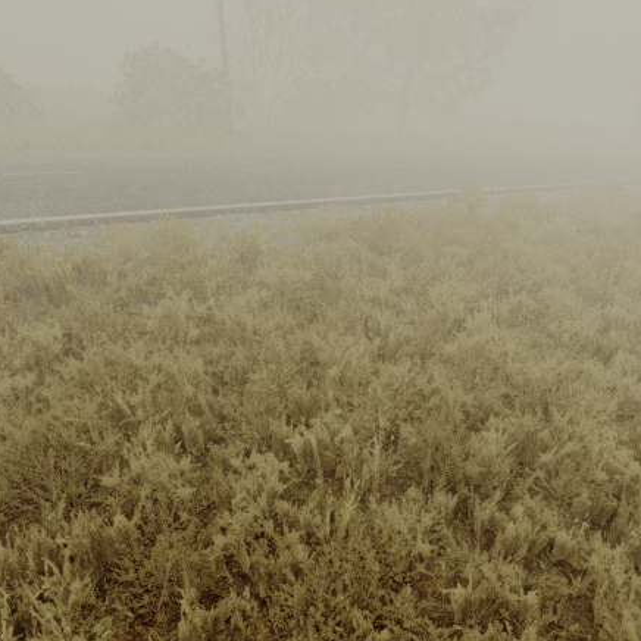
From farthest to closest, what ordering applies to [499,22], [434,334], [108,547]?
[499,22], [434,334], [108,547]

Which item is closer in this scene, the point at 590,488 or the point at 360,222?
the point at 590,488

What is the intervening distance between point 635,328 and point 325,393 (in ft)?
13.5

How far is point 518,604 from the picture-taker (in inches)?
84.2

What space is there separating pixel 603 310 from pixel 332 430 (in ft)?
14.1

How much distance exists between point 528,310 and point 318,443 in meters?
3.81

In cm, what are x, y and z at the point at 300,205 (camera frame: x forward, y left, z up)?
(1068, 38, 249)

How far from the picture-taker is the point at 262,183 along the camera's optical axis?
39.6 ft

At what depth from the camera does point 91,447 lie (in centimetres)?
297

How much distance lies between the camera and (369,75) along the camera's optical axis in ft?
103

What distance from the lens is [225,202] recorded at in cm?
1022

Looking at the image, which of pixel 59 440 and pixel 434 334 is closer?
pixel 59 440

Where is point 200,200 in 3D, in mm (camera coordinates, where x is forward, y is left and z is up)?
(10146, 2370, 2386)

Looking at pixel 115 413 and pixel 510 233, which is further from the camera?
pixel 510 233

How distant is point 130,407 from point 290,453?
4.36 ft

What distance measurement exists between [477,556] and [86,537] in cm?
210

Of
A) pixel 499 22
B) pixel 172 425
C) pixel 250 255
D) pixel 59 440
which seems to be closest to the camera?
pixel 59 440

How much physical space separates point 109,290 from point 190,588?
343 cm

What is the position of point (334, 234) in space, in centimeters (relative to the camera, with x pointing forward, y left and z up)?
(863, -29, 151)

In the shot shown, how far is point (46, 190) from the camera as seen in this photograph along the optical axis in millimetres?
9916

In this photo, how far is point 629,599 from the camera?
2.06 meters
